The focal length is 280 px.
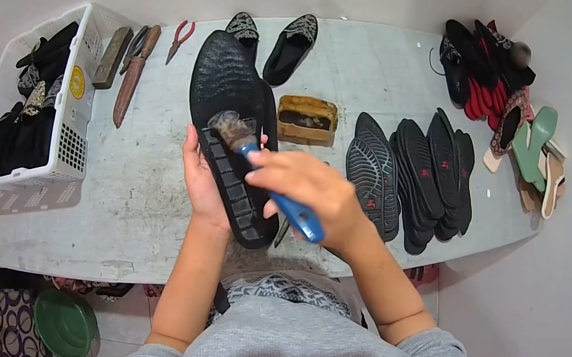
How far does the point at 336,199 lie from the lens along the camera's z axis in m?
0.22

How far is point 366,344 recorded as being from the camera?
227 mm

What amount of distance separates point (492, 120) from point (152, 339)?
954 mm

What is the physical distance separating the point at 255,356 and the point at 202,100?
0.841 feet

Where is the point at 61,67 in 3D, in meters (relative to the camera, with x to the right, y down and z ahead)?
(-0.567, -0.296, 0.503)

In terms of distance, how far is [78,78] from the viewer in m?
0.49

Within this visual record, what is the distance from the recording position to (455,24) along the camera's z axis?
67.0 centimetres

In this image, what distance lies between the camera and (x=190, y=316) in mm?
305

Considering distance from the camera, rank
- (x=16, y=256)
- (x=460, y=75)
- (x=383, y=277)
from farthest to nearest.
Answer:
(x=460, y=75)
(x=16, y=256)
(x=383, y=277)

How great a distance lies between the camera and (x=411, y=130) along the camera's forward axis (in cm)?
59.4

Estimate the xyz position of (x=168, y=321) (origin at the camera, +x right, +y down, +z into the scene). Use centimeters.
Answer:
(-14.7, 18.3, 30.2)

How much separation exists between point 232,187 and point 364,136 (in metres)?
0.40

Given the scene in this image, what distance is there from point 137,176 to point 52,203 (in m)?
0.26

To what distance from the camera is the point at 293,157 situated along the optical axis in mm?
235

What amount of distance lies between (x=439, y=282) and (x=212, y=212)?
1.44 m

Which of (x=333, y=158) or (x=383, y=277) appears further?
(x=333, y=158)

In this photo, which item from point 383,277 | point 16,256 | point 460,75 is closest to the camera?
point 383,277

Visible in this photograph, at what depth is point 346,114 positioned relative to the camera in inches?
24.90

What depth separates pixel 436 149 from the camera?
57.9cm

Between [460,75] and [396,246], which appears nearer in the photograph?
[396,246]

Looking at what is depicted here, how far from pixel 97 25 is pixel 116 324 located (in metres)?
1.31

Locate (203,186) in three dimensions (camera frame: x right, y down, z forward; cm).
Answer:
(-8.4, 0.8, 27.6)

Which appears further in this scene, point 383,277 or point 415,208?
point 415,208
